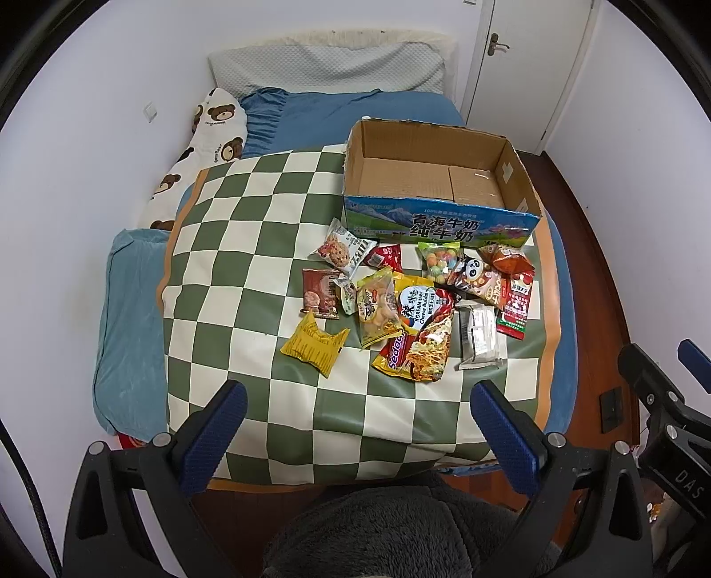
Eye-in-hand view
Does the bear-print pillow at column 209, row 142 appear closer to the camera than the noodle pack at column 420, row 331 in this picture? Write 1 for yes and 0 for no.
0

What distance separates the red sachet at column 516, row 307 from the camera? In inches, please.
Approximately 16.7 in

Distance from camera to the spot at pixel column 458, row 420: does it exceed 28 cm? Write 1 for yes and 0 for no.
1

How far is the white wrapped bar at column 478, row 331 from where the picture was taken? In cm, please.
Approximately 40.8 cm

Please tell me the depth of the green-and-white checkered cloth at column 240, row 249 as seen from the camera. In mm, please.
Approximately 467 mm

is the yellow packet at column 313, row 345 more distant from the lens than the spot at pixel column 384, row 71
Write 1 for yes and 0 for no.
0

